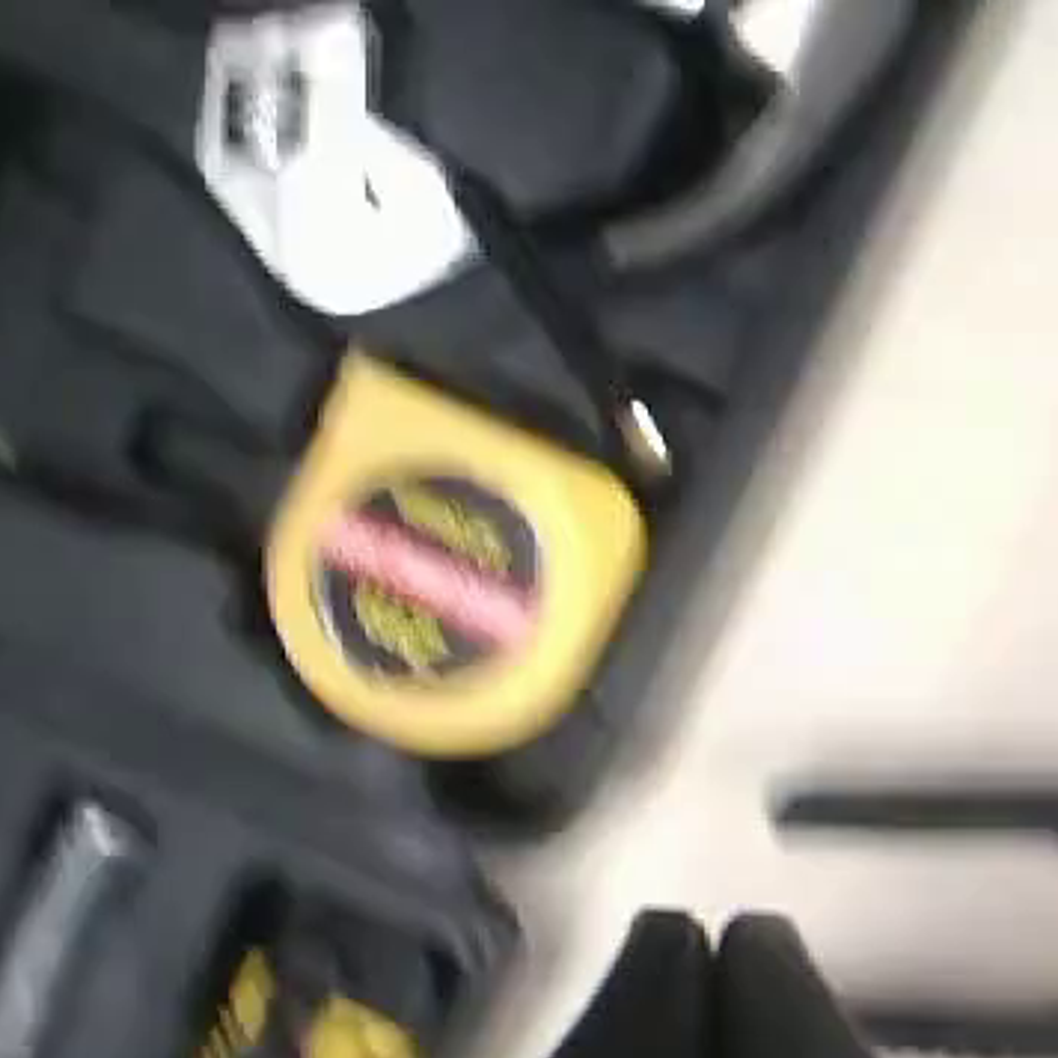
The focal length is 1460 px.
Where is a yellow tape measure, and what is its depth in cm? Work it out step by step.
Pixel: (453, 563)
Edge pixels: (279, 505), (601, 652)
Apparent size = sqrt((601 - 279)**2 + (652 - 505)**2) = 354 px
Physical size ~ 6.1 cm
Depth = focal length * physical size / apparent size = 1460 * 6.1 / 354 = 25.2 cm
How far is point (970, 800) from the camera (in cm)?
25.7
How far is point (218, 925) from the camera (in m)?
0.259
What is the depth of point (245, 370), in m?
0.254
